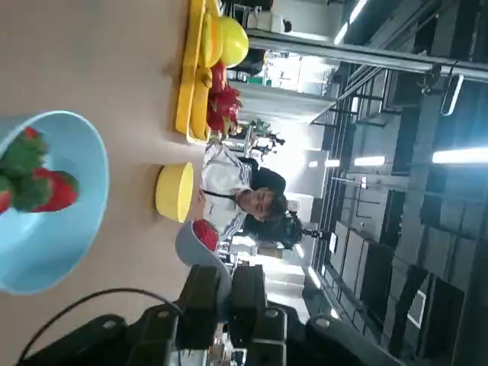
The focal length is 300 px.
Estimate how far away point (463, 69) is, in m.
1.109
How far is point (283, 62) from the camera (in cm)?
594.1
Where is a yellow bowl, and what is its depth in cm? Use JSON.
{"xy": [176, 191], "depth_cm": 52.0}
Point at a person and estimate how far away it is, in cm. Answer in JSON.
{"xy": [244, 194], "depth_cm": 169.8}
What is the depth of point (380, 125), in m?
6.017
